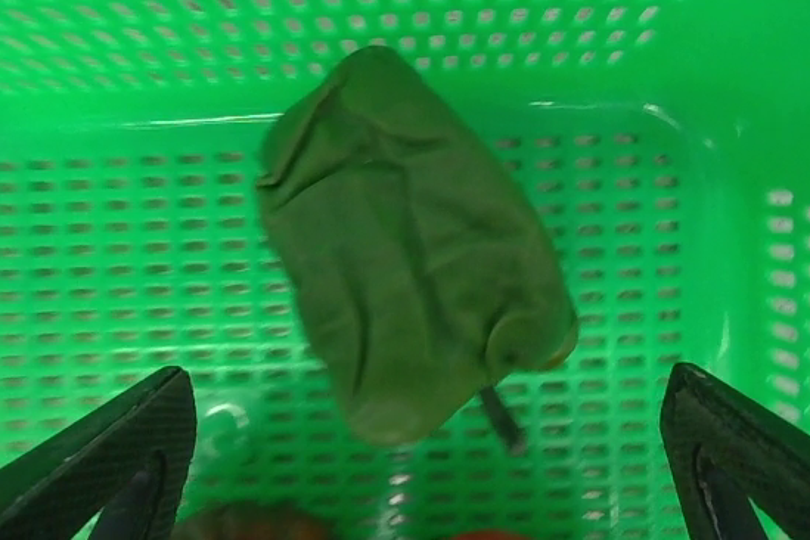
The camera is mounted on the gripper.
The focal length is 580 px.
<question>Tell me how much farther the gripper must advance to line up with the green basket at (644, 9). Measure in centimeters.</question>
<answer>approx. 6.1 centimeters</answer>
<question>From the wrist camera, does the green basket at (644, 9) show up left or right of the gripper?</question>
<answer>right</answer>
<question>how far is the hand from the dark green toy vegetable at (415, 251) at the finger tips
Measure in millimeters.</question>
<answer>approx. 30 millimeters</answer>
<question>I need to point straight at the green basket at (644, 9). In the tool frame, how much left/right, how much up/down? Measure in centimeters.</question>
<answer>right by 4.7 centimeters, up by 5.3 centimeters</answer>
